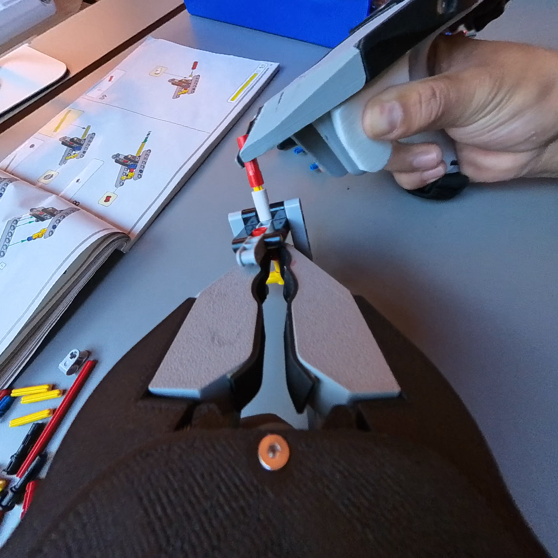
Input: What's the length of the vector from the spot at pixel (255, 245) to the open paper instruction booklet located at (101, 149) (mm)? Leave out the unit.
Output: 244
Input: Which is farther out, the red plastic axle located at (251, 169) or the open paper instruction booklet located at (101, 149)?
Output: open paper instruction booklet
Input: how far away is the spot at pixel (344, 180) from the camera in this shot
Report lengths in mm. Leave out the unit.
Output: 217
Input: Which sits closer to the camera, the grey table located at (435, 279) or the spot at pixel (462, 484), in this frame?
Output: spot at pixel (462, 484)
Input: Taking the spot at pixel (260, 365) as the reference, how far behind it is the spot at pixel (255, 245) in depth (mm)? Leave out the unit.
Output: 34
Input: How far is the spot at pixel (226, 38) from me, looking through this camera (mm)? Leave out the unit.
Output: 335
